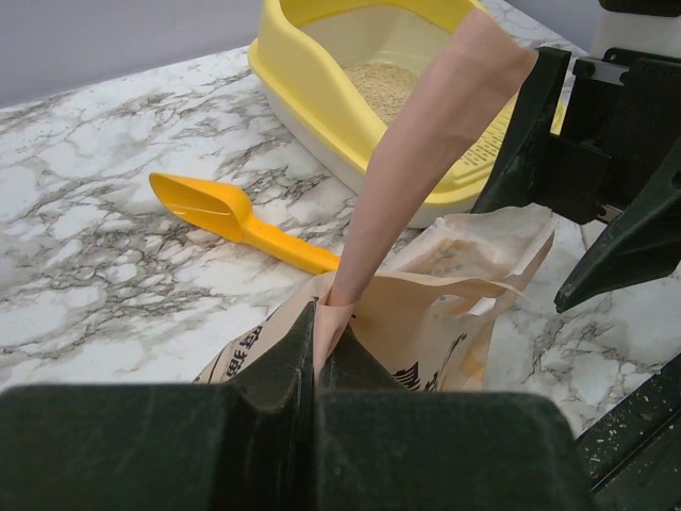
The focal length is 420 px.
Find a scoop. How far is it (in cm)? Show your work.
Pixel: (214, 207)
Edge pixels: (234, 242), (250, 204)
Size in pixels = √((250 − 234)² + (242 − 204)²) = 41 px
True size ≈ 4.6 cm
Depth = focal length × true size / size in pixels = 420 × 4.6 / 41 = 47.1 cm
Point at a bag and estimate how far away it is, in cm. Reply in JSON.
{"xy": [427, 313], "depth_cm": 15.8}
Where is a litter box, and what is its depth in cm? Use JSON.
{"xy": [313, 42], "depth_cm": 42.5}
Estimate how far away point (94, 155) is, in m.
0.522
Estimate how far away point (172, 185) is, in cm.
42.9
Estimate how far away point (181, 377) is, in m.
0.373
